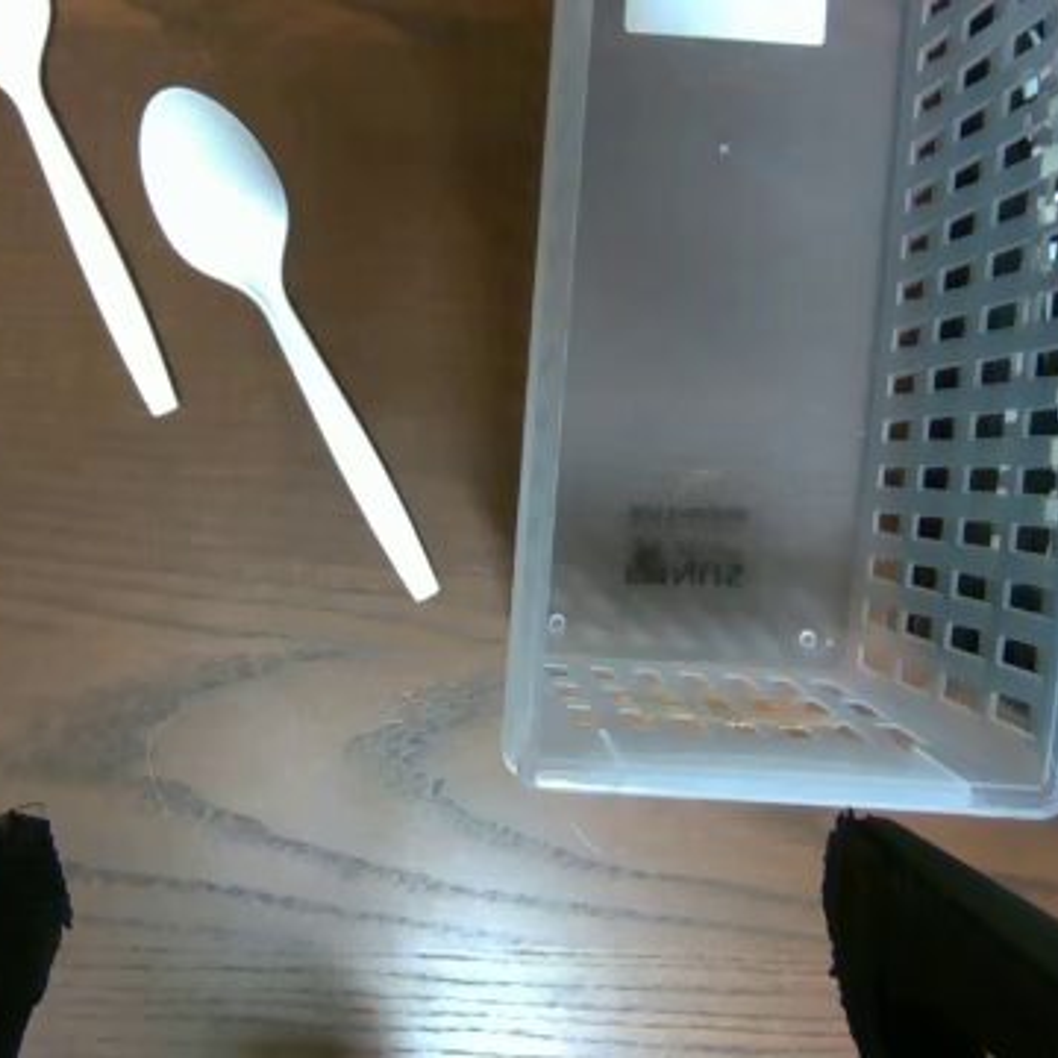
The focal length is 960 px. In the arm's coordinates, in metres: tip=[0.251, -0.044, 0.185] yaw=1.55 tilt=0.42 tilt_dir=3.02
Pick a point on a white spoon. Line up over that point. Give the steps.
White spoon: at (213, 189)
Spot straight below the gripper: (400, 614)
Error right in the picture ≈ -0.057 m
Error up in the picture ≈ 0.125 m
Picture right, in the arm's axes = (cos(yaw), sin(yaw)) = (cos(1.55), sin(1.55)) = (0.021, 1.000)
Picture up, in the arm's axes = (-sin(yaw), cos(yaw)) = (-1.000, 0.021)
Move = error right * picture right + error up * picture up = -0.057 * (0.021, 1.000) + 0.125 * (-1.000, 0.021) = (-0.126, -0.054) m
New position = tip + move = (0.251, -0.044) + (-0.126, -0.054) = (0.125, -0.098) m
Length of the move = sqrt((-0.126)^2 + (-0.054)^2) = 0.137 m
Lined up already (within 0.02 m)? 0.137 >= 0.02, so no
